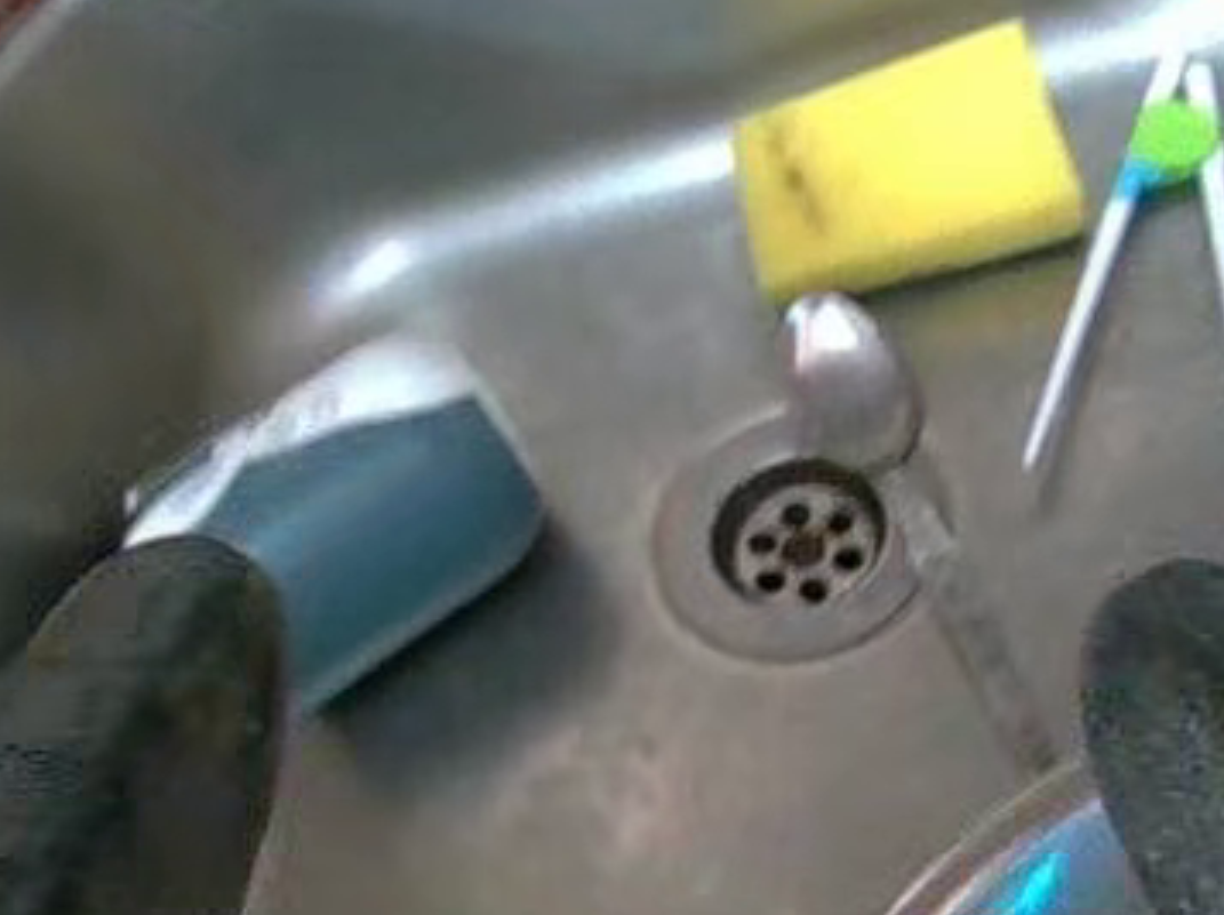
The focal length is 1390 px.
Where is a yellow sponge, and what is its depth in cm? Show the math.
Position in the image: (913, 166)
Edge pixels: (747, 225), (1056, 122)
Size in the image = sqrt((1056 - 747)^2 + (225 - 122)^2) = 326 px
Actual size ≈ 9.1 cm
Depth = focal length * actual size / size in the image = 1390 * 9.1 / 326 = 38.8 cm
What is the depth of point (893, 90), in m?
0.410
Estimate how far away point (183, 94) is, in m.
0.410
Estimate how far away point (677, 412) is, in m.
0.417
